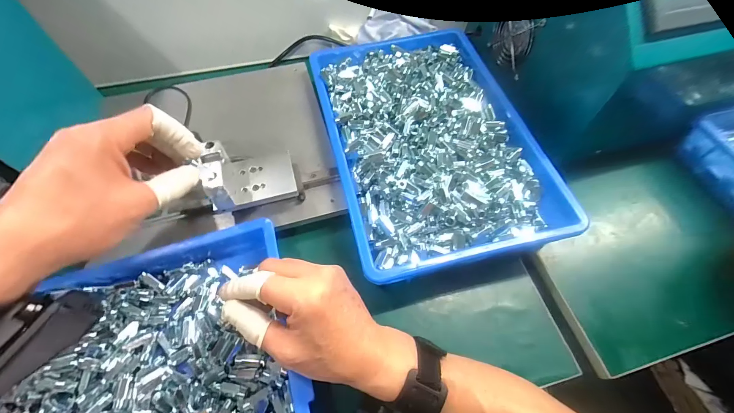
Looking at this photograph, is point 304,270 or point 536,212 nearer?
point 304,270

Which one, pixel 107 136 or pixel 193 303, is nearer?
pixel 107 136

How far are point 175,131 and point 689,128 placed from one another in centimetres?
62.6

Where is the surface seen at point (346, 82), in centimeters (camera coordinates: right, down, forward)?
(-2.8, -17.5, 45.4)

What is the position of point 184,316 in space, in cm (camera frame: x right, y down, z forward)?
(-19.3, 11.6, 34.0)

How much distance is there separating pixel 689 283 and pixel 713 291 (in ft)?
0.13

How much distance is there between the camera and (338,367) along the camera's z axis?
0.24 m

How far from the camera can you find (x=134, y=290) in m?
0.34

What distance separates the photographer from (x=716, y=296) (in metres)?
0.37

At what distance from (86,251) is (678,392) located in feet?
2.81

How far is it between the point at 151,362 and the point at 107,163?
0.701 ft

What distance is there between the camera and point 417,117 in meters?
0.41

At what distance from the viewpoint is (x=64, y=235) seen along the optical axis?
194 millimetres

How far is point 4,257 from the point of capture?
0.18 meters

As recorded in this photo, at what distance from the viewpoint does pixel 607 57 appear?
0.34 m

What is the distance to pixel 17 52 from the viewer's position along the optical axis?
0.36 m

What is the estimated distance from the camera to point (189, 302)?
0.35m

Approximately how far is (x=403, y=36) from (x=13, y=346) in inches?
21.85

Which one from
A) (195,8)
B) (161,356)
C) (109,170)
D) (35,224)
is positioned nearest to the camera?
(35,224)

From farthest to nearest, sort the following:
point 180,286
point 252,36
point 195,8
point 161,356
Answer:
1. point 252,36
2. point 195,8
3. point 180,286
4. point 161,356

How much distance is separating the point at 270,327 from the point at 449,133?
306 mm

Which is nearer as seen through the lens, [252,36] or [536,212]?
[536,212]

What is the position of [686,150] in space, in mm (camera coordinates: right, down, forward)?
(444, -78, 447)
